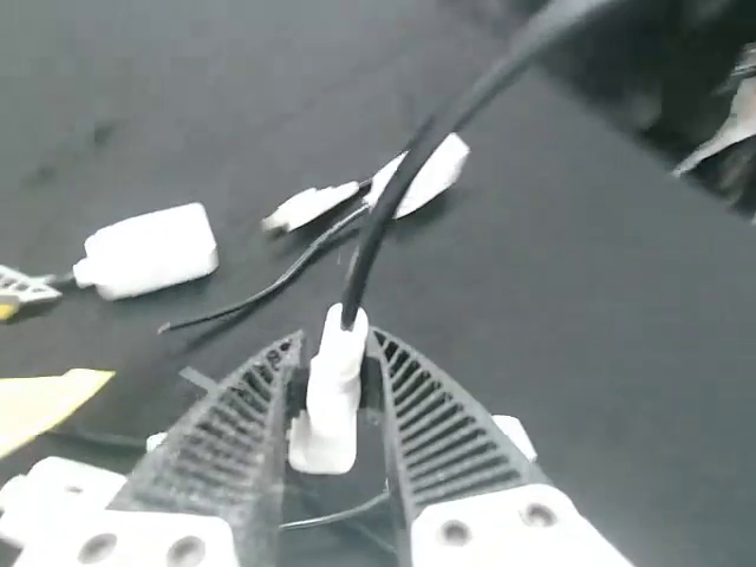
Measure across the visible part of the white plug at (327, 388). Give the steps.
Physical size ≈ 1.2 cm
Endpoints: (307, 387), (360, 392)
Size in the image = √((360 − 307)² + (392 − 387)²) = 53 px
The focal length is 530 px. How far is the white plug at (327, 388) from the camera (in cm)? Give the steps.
Depth = focal length × physical size / size in the image = 530 × 1.2 / 53 = 12.0 cm
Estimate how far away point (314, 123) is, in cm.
34.1
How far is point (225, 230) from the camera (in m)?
0.29
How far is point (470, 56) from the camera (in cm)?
40.8
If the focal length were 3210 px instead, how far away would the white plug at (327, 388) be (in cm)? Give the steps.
Depth = focal length × physical size / size in the image = 3210 × 1.2 / 53 = 72.7 cm
